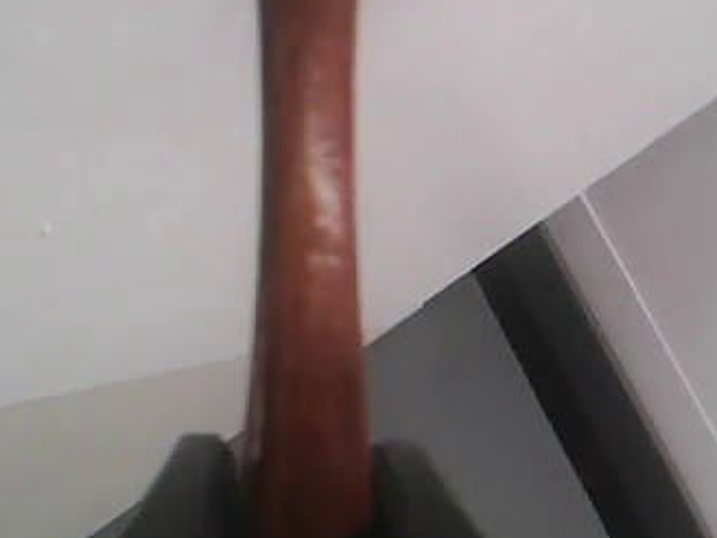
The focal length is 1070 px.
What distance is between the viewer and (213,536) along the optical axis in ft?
0.306

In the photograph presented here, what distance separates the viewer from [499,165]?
553 millimetres

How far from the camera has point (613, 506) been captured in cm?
113.4

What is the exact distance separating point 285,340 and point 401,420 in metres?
1.081

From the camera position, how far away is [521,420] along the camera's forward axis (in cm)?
115.1

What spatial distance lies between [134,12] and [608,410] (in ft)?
3.114

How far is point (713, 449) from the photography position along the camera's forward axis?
1.095 meters

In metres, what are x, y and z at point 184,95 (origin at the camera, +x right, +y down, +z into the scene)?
(-0.056, -0.056, 0.345)

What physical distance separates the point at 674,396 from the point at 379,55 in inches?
32.45

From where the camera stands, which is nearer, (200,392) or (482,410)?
(200,392)

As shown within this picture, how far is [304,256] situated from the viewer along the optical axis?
0.335 feet

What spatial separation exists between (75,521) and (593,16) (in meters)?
0.585

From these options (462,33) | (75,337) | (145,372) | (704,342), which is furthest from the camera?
(704,342)

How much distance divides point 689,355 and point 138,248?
2.622 feet

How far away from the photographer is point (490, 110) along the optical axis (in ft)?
1.582

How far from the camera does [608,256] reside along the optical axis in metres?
1.152

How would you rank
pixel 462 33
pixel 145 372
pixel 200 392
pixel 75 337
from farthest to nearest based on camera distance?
pixel 200 392
pixel 145 372
pixel 75 337
pixel 462 33

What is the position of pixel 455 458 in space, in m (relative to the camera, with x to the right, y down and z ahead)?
(0.102, 0.200, 1.143)

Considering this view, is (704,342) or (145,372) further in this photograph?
(704,342)

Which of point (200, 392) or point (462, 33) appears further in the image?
point (200, 392)

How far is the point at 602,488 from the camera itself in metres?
1.138

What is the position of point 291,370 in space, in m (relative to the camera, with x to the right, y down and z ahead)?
(-0.006, 0.010, 0.102)

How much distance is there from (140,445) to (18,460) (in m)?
0.111
